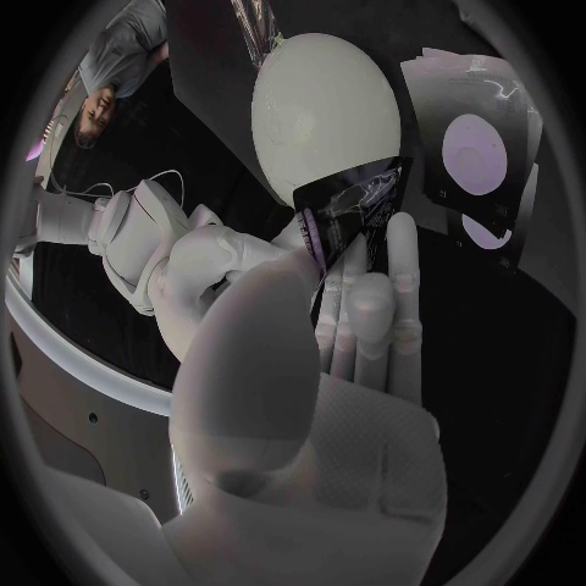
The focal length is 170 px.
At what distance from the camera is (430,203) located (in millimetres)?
201

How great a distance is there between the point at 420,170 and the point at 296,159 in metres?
0.192

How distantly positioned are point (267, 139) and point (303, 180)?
4.8 centimetres

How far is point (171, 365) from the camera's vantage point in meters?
1.094

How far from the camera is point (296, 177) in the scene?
0.457ft

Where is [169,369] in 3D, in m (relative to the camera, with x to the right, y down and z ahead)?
(-1.038, 0.499, 1.088)

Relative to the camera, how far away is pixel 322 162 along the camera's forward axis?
0.122 metres

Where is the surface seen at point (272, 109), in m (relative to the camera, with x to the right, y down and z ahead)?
(-0.019, -0.128, 0.109)

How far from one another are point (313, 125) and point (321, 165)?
0.028 metres

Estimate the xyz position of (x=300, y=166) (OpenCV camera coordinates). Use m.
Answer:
(0.006, -0.090, 0.131)

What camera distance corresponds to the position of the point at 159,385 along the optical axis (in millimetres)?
1073

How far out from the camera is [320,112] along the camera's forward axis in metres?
0.099

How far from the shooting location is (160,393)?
40.94 inches

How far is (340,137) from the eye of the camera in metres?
0.107

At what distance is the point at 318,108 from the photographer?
9.7 cm
